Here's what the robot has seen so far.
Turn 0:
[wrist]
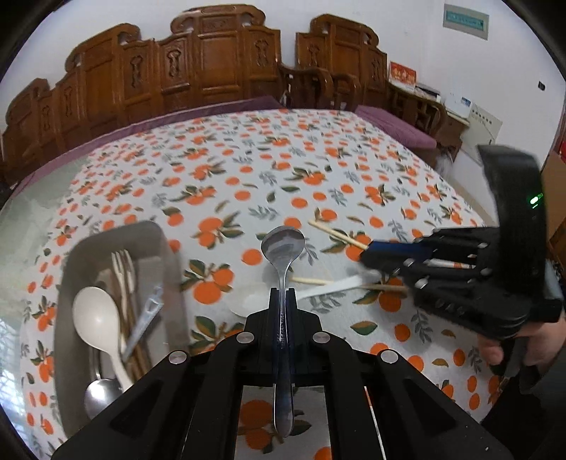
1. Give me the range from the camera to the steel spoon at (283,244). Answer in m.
about 0.147 m
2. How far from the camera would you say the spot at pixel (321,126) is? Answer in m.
about 0.500 m
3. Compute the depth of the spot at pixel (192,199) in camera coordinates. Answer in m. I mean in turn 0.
about 0.281 m
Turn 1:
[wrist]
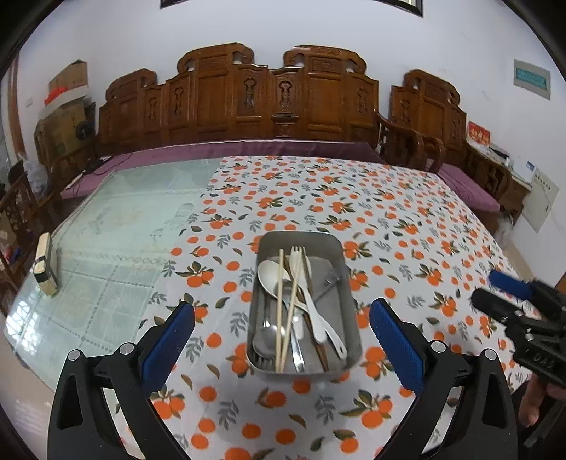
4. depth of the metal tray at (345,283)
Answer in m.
about 0.282 m
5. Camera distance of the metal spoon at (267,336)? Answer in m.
about 0.249 m
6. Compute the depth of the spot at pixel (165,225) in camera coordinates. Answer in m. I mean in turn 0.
about 0.245 m
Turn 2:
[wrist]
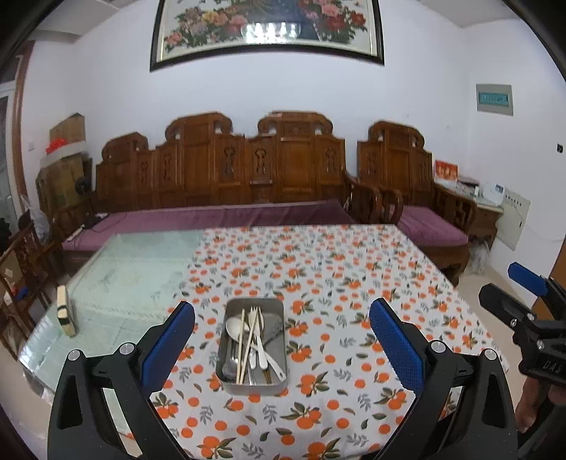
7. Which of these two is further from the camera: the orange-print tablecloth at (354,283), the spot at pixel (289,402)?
the orange-print tablecloth at (354,283)
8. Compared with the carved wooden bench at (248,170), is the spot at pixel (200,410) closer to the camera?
yep
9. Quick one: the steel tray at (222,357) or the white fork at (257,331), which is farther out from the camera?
the white fork
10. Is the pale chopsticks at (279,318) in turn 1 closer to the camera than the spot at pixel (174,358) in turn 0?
nope
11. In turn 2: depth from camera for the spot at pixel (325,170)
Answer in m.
about 1.453 m
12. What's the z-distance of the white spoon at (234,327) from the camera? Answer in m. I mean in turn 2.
about 0.419 m
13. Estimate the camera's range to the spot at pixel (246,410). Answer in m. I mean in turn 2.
about 0.284 m
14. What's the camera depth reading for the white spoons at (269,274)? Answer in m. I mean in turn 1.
about 0.304 m
